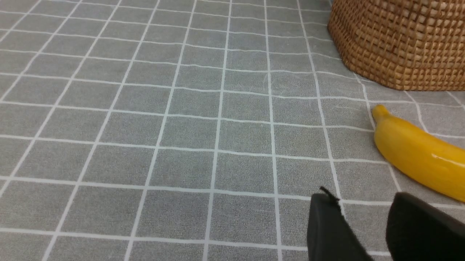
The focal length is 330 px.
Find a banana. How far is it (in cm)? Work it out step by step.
Pixel: (417, 156)
Endpoints: (407, 176), (430, 134)
Size in the image = √((430 - 407)² + (176 - 134)²) = 48 px
Real size ≈ 3.6 cm
Distance from the camera = focal length · real size / size in the image = 330 · 3.6 / 48 = 24.8 cm
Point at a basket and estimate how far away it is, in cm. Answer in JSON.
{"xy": [399, 43], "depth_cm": 31.1}
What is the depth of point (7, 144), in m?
0.250
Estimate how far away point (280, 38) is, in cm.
39.7
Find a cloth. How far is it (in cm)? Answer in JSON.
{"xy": [181, 127], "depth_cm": 27.7}
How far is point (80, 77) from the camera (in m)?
0.315
